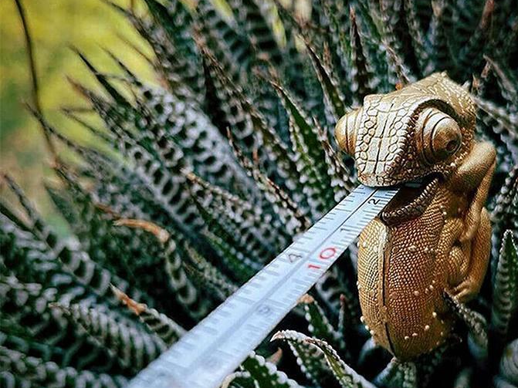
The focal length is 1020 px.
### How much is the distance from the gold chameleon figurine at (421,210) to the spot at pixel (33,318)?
About 5.1 inches.

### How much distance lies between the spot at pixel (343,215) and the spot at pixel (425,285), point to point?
About 1.4 inches.

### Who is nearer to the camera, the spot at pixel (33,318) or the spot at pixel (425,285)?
The spot at pixel (425,285).

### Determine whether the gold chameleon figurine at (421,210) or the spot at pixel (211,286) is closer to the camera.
The gold chameleon figurine at (421,210).

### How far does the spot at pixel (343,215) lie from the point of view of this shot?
About 8.8 inches.

